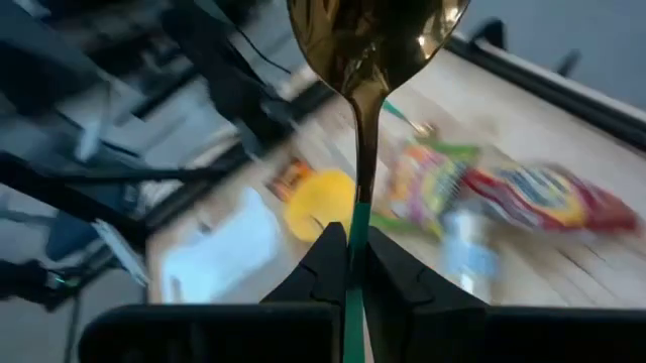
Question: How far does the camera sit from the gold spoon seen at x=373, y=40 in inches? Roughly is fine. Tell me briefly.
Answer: Approximately 3 inches.

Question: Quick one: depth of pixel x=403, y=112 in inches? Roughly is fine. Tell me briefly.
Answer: 23 inches, roughly.

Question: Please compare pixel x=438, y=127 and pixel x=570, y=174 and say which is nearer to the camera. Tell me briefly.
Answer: Pixel x=570, y=174 is the nearer one.

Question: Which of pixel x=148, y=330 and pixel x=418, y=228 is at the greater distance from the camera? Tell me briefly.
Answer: Pixel x=418, y=228 is farther.

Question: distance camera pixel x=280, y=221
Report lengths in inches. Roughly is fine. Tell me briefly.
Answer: Approximately 22 inches.

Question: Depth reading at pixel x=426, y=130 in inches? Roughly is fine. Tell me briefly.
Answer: The camera is 20 inches from pixel x=426, y=130.

